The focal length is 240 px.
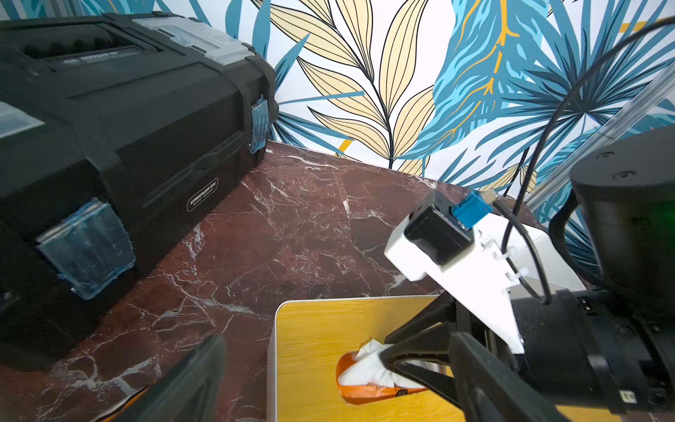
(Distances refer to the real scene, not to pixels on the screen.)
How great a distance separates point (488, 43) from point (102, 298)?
72.5 cm

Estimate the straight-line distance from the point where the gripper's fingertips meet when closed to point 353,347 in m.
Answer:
0.138

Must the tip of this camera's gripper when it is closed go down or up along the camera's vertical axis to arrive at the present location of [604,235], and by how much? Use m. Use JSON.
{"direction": "up", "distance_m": 0.039}

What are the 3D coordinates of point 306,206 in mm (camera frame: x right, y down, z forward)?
(-57, -5, 443)

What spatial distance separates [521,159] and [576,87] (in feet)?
0.927

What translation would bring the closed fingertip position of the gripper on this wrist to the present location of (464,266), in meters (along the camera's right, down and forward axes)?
(0.073, -0.020, 0.040)

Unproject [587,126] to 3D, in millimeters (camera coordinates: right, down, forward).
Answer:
(692, -216, 651)

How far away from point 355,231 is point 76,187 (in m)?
0.359

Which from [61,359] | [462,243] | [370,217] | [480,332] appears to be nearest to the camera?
[462,243]

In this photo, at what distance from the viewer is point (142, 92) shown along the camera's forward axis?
8.48 inches

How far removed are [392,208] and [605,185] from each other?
42.1 centimetres

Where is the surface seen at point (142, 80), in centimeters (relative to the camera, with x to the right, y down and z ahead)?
(-18.6, -11.7, 22.6)

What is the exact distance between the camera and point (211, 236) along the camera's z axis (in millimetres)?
344

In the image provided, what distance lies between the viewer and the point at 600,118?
63.9 cm

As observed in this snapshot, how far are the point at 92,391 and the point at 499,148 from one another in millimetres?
881

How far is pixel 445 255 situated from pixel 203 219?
1.122 feet

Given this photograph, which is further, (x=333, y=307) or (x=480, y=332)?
(x=333, y=307)

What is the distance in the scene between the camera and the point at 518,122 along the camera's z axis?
2.046 feet

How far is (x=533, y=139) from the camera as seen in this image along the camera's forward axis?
66.5 cm

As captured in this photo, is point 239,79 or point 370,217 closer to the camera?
point 239,79

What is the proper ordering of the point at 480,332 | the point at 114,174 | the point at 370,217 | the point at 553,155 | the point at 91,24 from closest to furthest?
1. the point at 480,332
2. the point at 114,174
3. the point at 91,24
4. the point at 370,217
5. the point at 553,155

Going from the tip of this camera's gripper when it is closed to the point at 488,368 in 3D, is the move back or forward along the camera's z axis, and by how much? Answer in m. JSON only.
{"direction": "back", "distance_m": 0.021}

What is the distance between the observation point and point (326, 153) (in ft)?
2.030

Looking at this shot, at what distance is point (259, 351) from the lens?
272 mm

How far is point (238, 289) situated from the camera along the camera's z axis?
0.309 m

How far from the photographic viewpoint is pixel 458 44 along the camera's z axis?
1.600ft

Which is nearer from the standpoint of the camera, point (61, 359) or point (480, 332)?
point (480, 332)
